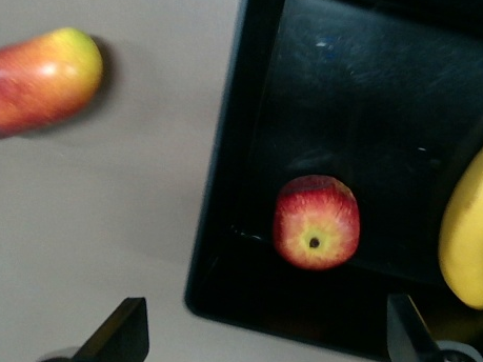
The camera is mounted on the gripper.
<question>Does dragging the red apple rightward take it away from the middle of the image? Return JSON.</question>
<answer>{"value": "yes"}</answer>
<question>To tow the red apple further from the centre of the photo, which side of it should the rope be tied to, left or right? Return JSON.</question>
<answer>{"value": "right"}</answer>
